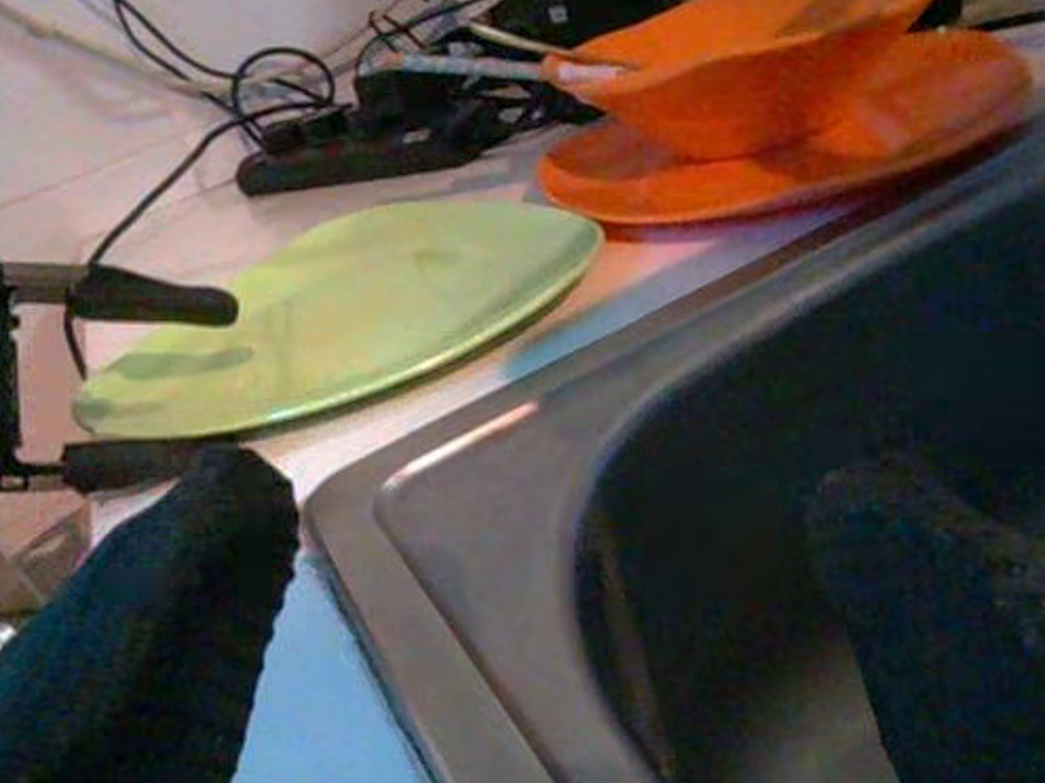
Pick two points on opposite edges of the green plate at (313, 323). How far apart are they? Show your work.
Real size: about 23.0 cm
Edges: (80, 421), (575, 215)
Size in pixels = sqrt((575 - 80)^2 + (421 - 215)^2) = 536 px
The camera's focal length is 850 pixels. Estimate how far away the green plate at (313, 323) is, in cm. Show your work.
Depth = focal length * real size / size in pixels = 850 * 23.0 / 536 = 36.5 cm
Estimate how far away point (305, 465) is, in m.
0.28
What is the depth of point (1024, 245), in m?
0.31
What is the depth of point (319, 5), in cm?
77.6
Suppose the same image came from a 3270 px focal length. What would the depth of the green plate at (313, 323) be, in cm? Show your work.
Depth = focal length * real size / size in pixels = 3270 * 23.0 / 536 = 140.3 cm
